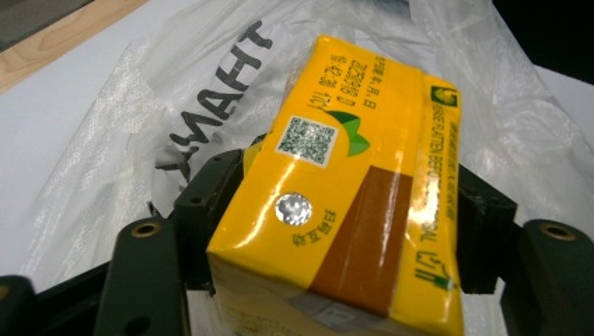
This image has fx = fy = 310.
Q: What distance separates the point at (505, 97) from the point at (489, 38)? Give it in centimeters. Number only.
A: 3.3
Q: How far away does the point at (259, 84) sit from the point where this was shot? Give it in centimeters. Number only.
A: 19.8
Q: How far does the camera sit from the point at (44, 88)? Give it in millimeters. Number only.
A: 188
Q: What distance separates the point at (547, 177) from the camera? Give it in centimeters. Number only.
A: 15.3
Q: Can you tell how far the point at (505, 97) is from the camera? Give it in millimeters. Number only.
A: 168
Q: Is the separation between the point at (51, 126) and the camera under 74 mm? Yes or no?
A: No.
